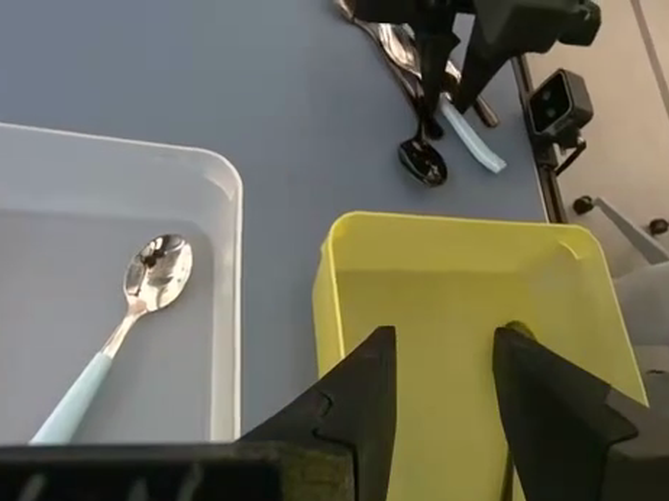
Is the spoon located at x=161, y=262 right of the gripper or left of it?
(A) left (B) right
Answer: A
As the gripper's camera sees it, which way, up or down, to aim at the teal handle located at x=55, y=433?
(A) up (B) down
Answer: B
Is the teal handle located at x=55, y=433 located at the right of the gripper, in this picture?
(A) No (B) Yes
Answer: A
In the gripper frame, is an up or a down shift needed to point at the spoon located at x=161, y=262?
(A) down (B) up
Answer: A
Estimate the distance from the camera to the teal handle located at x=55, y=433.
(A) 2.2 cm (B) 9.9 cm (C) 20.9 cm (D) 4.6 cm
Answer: C
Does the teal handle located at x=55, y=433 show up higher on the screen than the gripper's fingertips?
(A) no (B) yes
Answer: A
